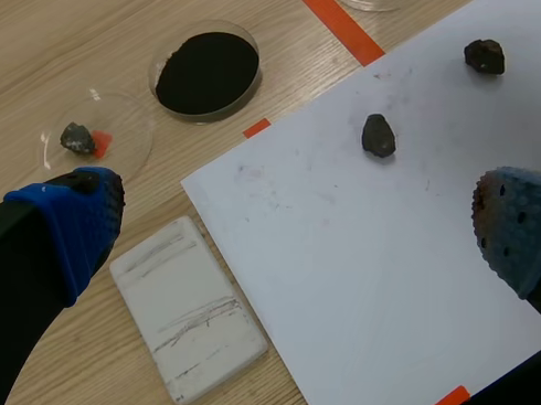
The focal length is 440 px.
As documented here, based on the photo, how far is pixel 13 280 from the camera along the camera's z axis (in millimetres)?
77

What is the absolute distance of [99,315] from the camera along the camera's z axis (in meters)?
0.289

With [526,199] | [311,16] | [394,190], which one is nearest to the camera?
[526,199]

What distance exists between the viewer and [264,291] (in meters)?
0.277

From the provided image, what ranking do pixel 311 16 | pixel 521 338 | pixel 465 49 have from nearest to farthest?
pixel 521 338 < pixel 465 49 < pixel 311 16

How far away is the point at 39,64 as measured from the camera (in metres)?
0.375

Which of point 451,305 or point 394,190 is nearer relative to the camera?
point 451,305

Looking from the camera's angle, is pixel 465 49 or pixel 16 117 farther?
pixel 16 117

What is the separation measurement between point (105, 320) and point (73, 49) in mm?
241

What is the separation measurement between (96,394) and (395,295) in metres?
0.196

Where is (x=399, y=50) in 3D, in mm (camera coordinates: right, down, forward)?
(97, -115, 326)

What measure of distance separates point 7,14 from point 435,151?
40.8cm

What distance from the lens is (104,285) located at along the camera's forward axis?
29.5 cm

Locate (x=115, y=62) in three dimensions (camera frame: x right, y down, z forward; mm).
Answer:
(-132, -120, 363)

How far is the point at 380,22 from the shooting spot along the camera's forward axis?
33.7 cm

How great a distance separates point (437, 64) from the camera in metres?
0.316

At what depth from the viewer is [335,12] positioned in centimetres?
34.7

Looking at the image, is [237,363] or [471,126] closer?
[237,363]

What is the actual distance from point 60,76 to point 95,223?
1.060 feet

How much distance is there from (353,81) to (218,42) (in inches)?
4.58

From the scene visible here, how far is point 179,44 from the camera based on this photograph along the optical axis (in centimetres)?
35.9

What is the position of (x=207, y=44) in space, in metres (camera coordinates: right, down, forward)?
(-0.052, -0.130, 0.353)

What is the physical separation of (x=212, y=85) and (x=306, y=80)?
73 millimetres
